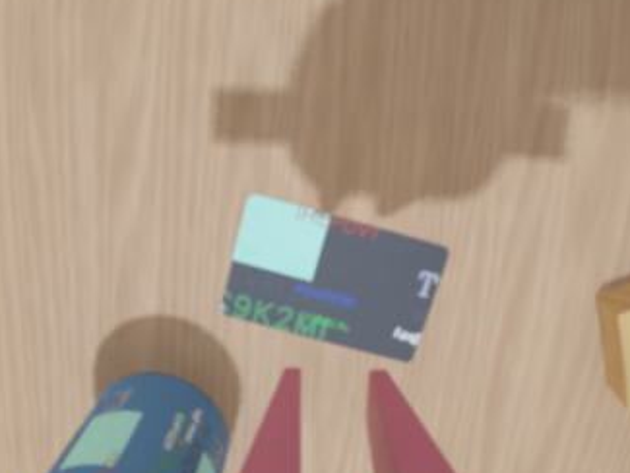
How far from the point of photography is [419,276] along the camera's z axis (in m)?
0.262

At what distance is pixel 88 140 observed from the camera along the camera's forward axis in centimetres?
25.2

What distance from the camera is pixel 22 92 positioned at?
24.7cm

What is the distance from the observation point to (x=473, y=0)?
236mm

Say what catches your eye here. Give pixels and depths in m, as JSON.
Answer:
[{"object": "card", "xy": [332, 278], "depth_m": 0.263}]

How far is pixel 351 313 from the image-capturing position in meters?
0.267

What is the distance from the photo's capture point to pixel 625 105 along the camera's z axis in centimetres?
24.4

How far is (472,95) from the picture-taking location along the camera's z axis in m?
0.245
